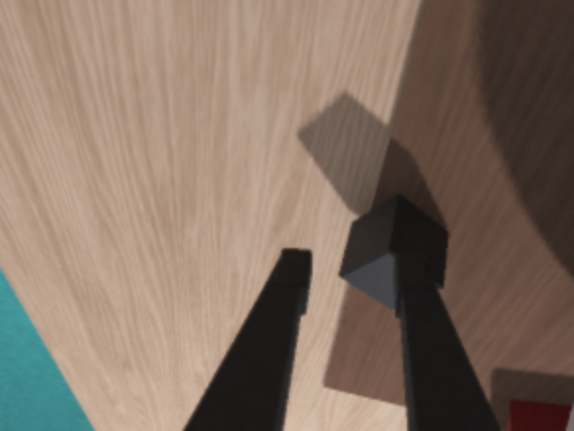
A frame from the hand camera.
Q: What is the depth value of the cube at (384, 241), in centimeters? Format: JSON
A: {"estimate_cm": 17.0}
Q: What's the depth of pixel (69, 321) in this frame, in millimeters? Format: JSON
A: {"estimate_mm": 360}
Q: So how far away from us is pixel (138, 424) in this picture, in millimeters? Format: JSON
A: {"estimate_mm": 517}
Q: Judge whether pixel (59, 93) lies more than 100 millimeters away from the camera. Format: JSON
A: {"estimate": true}
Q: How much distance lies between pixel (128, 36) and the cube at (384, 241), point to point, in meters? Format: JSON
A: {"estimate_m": 0.102}
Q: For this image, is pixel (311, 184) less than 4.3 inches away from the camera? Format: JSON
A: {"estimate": false}
